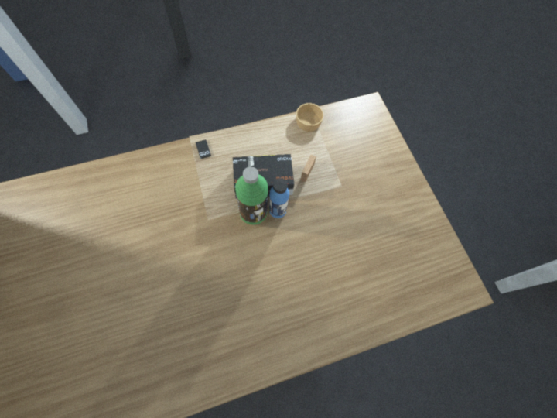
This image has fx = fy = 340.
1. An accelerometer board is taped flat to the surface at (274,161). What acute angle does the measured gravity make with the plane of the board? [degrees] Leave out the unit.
90
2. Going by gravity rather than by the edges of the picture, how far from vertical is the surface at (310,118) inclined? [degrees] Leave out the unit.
90
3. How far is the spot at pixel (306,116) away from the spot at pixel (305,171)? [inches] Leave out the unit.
7.9
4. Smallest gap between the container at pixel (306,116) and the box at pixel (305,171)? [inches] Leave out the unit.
3.7
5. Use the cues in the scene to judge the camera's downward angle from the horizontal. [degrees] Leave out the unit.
67
